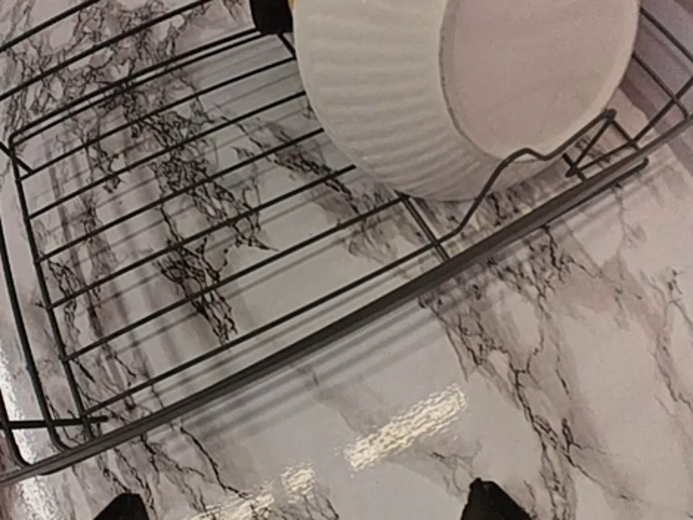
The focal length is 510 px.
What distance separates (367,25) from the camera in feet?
0.563

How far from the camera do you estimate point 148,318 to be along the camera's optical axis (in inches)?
9.14

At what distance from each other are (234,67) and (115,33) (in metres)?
0.113

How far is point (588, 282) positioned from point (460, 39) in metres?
0.160

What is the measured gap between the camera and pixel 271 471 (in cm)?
22.3

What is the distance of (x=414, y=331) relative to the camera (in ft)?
0.828

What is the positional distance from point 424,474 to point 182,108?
0.849ft

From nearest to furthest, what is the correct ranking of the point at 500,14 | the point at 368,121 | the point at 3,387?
1. the point at 500,14
2. the point at 368,121
3. the point at 3,387

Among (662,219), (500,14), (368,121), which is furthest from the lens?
(662,219)

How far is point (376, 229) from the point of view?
0.901ft

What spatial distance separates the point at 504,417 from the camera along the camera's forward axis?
236 mm

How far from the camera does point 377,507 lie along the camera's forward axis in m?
0.217

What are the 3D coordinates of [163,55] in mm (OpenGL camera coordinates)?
(-129, 148, -328)

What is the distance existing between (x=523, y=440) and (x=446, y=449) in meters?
0.040

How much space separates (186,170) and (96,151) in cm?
6.7

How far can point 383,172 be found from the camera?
0.222 metres

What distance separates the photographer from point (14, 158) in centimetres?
28.9

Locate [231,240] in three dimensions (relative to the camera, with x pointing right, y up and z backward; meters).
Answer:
(-0.062, 0.011, -0.270)

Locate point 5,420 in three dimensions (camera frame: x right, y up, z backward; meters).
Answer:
(-0.133, -0.064, -0.161)

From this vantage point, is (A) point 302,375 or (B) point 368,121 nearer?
(B) point 368,121

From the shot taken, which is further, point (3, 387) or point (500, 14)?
point (3, 387)

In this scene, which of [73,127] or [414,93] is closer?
[414,93]

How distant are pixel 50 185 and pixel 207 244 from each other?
0.390ft
